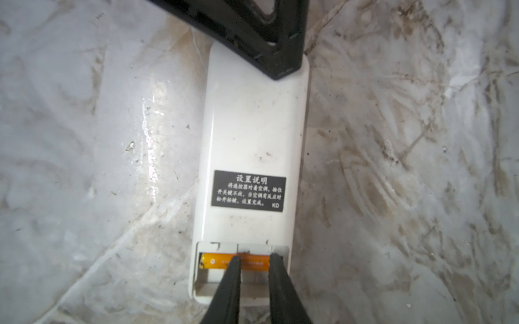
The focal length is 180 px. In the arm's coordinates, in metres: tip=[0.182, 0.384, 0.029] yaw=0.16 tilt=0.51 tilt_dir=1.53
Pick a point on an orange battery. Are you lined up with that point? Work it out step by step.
Orange battery: pixel (211, 260)
Going straight down, the gripper lands at: (253, 264)
Gap right in the image ≈ -0.021 m
Gap up in the image ≈ 0.002 m
Image right, in the arm's axes = (cos(yaw), sin(yaw)) = (cos(0.16), sin(0.16)) = (0.987, 0.159)
Image up, in the arm's axes = (-sin(yaw), cos(yaw)) = (-0.159, 0.987)
Move = gap right * image right + gap up * image up = -0.021 * (0.987, 0.159) + 0.002 * (-0.159, 0.987) = (-0.021, -0.001) m
Target = tip + move = (0.182, 0.384) + (-0.021, -0.001) = (0.161, 0.383) m
Distance to move = sqrt((-0.021)^2 + (-0.001)^2) = 0.021 m
Lined up (within 0.02 m)? 0.021 >= 0.02, so no
